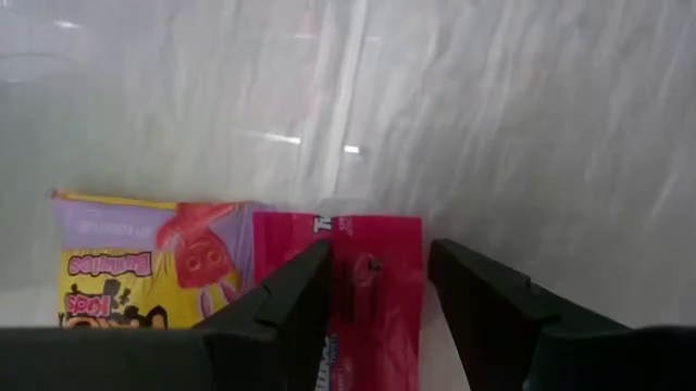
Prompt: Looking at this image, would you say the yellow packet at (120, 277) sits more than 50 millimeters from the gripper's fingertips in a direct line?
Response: Yes

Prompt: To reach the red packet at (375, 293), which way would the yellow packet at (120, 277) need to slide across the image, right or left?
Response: Right

